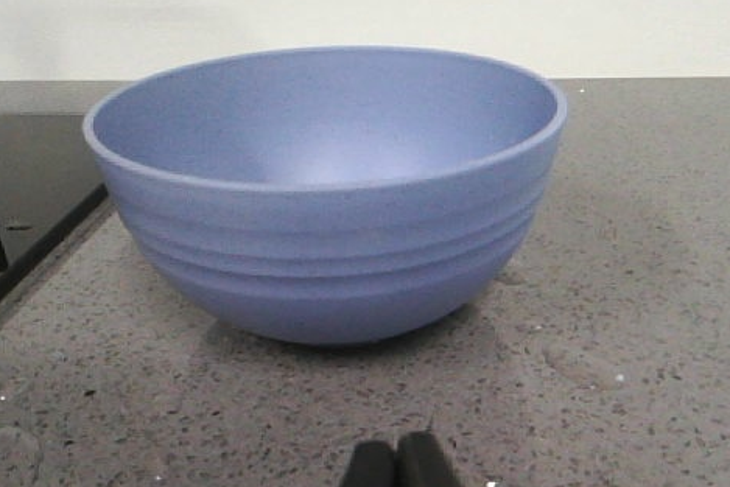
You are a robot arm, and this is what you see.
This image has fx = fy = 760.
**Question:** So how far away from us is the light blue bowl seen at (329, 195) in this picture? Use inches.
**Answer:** 7.3

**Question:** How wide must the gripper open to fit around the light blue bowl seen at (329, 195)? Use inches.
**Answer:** 4.7

